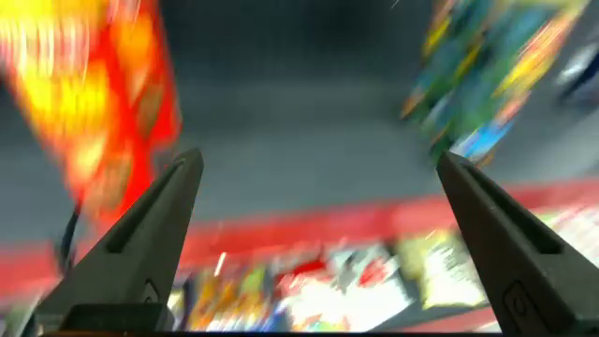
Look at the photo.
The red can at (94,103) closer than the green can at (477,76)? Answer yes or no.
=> Yes.
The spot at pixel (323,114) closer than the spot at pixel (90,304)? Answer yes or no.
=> No.
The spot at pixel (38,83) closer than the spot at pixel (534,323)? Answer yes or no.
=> No.
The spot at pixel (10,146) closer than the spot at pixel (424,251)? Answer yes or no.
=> Yes.
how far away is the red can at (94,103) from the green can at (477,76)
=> 14.4 inches.
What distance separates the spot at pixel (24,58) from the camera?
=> 7.4 inches.
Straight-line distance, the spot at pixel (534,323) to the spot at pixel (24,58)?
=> 11.0 inches.
